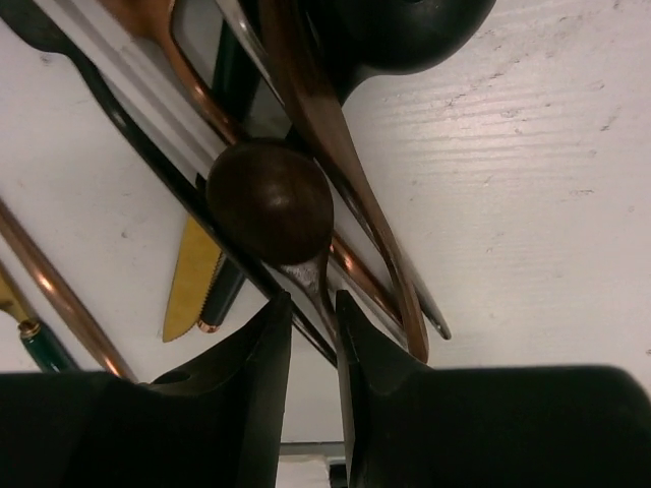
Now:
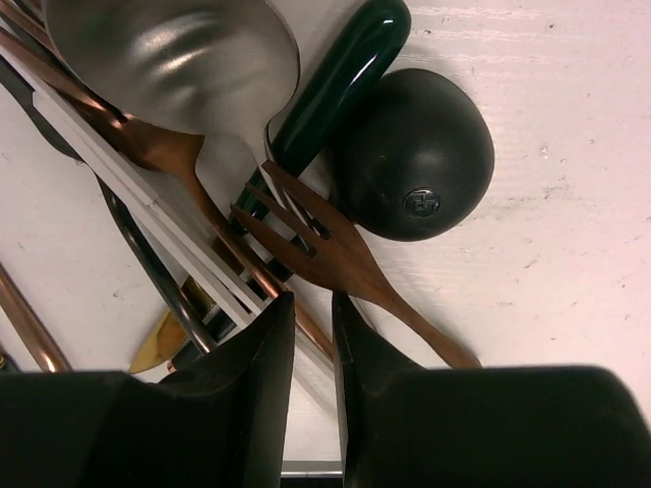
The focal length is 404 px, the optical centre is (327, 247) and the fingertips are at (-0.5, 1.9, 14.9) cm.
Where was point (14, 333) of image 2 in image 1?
[41, 295]
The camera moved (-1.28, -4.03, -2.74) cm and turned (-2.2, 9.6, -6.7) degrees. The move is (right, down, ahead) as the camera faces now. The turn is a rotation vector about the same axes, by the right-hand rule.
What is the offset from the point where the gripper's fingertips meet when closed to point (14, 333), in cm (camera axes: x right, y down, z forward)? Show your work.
Same point in image 1: (41, 295)
Lens distortion: small
Corrected for the turn = (41, 295) rotated by (2.2, -9.6, 6.7) degrees = (-78, 242)
Parallax in x = -78 − 14 = -92 px
Pixels from centre = -78 − 327 = -405 px
Depth = (focal length × move right − pixels from centre × move ahead) ÷ parallax = (404 × (-1.28) − (-405) × (-2.74)) ÷ (-92) = (-517.12 − 1109.7) ÷ (-92) = -1626.82 ÷ (-92) = 17.7 cm
Right of the camera ≈ -13.9 cm
Down from the camera ≈ 3.9 cm
Offset = (right, down, depth) − fingertips = (-13.9, 3.9, 17.7) − (-0.5, 1.9, 14.9) = (-13.4, 2.0, 2.8) cm
Between the fingers? no
